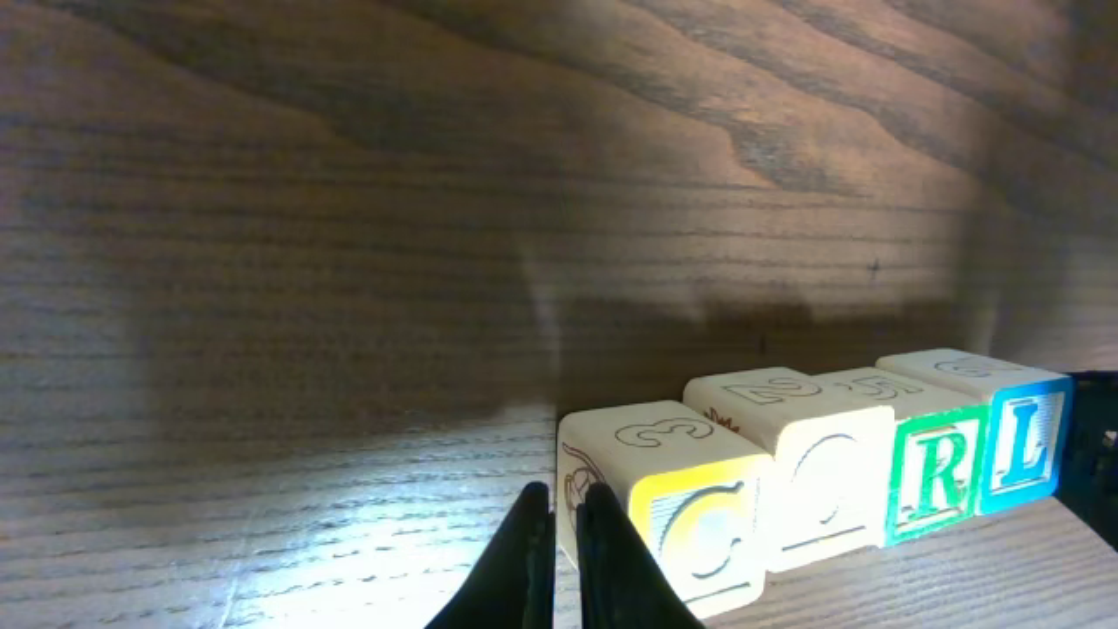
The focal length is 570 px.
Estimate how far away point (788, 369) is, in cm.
13.9
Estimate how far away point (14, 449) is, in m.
0.084
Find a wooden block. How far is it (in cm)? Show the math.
Location: (940, 416)
Opposite edges: (894, 374), (956, 522)
Apparent span = √((956 − 894)² + (522 − 374)²) = 160 px
Actual span ≈ 3.4 cm
Depth = focal length × actual span ÷ apparent span = 570 × 3.4 ÷ 160 = 12.1 cm
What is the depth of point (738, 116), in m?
0.121
